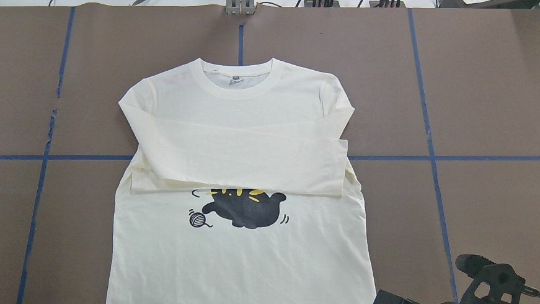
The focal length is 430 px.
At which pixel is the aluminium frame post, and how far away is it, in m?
(240, 0), 0.991 m
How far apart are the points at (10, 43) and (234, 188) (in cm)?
63.6
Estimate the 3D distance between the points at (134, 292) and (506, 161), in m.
0.79
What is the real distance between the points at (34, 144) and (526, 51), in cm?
111.2
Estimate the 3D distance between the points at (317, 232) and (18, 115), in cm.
68.1
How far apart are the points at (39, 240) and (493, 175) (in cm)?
91.4
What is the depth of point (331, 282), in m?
0.81
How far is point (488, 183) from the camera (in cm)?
88.8
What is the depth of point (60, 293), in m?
0.79
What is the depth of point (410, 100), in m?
0.95
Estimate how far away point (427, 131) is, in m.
0.93
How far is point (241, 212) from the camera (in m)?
0.85
